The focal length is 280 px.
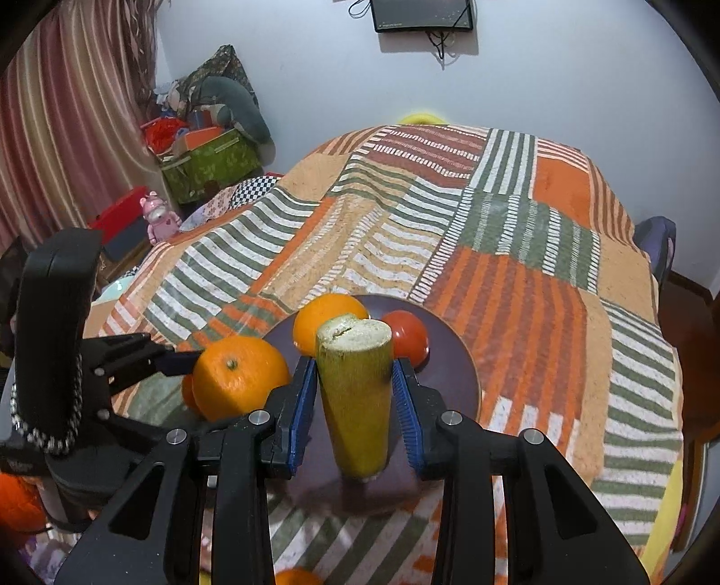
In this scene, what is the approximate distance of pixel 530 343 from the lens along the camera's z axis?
206mm

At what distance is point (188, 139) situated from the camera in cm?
104.5

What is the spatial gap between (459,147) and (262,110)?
52.49 inches

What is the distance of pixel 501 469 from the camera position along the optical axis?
62 mm

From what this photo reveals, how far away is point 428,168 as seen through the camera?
41.0cm

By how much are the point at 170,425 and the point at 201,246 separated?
0.25 meters

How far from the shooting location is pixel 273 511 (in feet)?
0.48

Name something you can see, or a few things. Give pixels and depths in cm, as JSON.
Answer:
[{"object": "plate", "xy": [455, 360], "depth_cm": 20.6}]

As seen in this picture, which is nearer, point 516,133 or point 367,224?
point 367,224

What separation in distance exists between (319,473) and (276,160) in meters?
1.70

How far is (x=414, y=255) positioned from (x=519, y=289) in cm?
12.4

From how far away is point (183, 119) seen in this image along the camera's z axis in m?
1.15

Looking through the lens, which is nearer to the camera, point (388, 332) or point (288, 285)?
point (388, 332)

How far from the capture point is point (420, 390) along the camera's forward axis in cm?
9.2

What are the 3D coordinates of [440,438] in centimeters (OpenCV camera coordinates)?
(2.5, 4.0, 7.0)

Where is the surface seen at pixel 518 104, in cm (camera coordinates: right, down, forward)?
(67.7, -79.0, 77.2)

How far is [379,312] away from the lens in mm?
250
